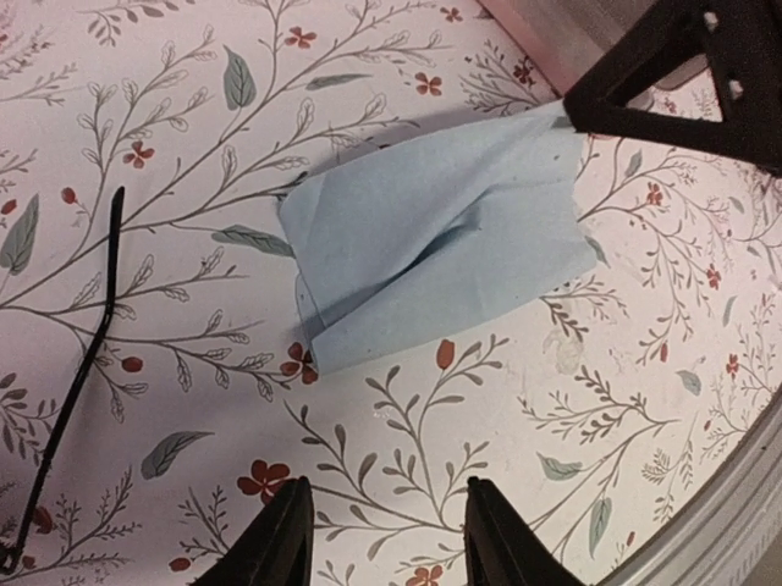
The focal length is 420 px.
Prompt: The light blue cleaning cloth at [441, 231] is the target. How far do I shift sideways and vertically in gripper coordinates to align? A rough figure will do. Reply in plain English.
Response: The alignment correction needed for the light blue cleaning cloth at [441, 231] in the gripper frame is 2 cm right and 4 cm up.

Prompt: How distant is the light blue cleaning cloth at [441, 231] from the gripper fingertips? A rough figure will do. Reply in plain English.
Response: Right now, the light blue cleaning cloth is 9 cm from the gripper tips.

